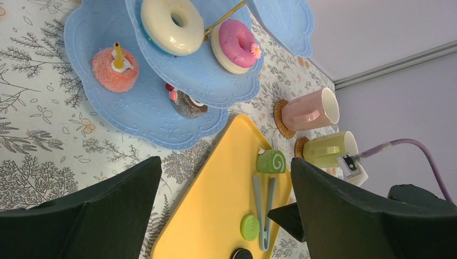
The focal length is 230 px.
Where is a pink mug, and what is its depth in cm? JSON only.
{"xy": [311, 110], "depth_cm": 48.0}
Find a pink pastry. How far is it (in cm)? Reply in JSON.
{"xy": [237, 51], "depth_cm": 27.8}
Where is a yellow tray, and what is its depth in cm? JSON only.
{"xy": [200, 234], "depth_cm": 34.6}
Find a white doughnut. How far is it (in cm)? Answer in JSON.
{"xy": [177, 37], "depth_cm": 21.9}
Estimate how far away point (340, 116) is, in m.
0.894
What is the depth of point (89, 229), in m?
0.074
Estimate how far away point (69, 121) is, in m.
0.261
